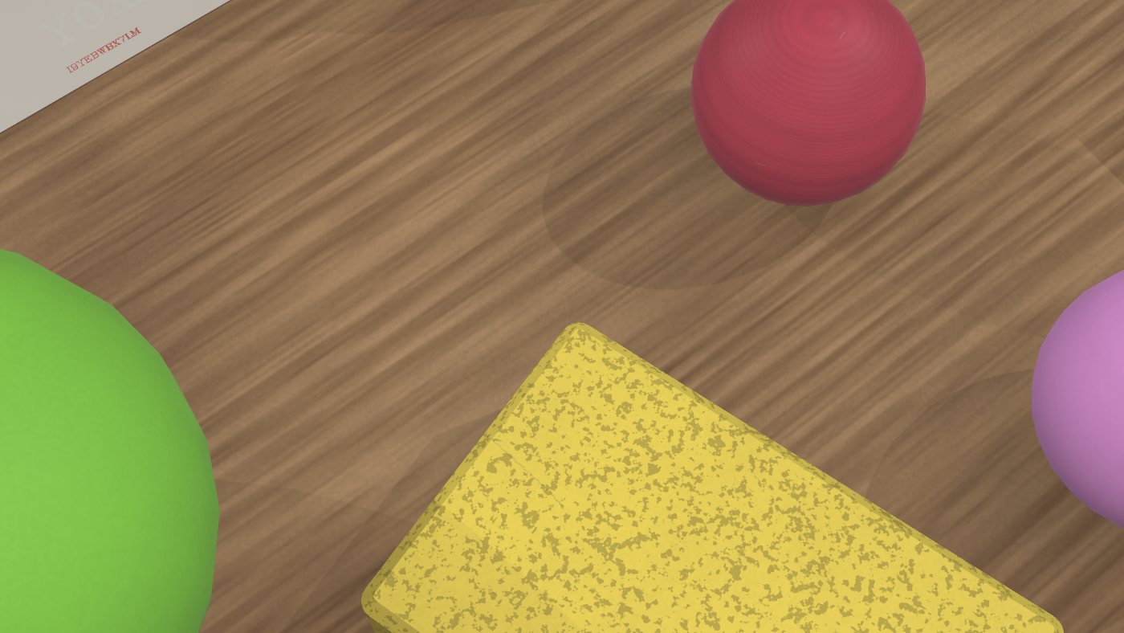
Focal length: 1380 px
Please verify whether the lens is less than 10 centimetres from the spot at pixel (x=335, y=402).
no
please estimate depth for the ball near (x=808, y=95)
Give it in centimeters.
21.9 centimetres
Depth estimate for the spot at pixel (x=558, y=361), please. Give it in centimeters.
21.0 centimetres
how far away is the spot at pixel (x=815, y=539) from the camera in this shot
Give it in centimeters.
19.8 centimetres
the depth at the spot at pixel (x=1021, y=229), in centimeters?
24.9 centimetres
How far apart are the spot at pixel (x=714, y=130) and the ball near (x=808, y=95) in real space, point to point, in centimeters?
1.9 centimetres
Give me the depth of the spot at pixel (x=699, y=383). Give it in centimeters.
23.6 centimetres
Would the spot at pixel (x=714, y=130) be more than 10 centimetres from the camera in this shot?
yes
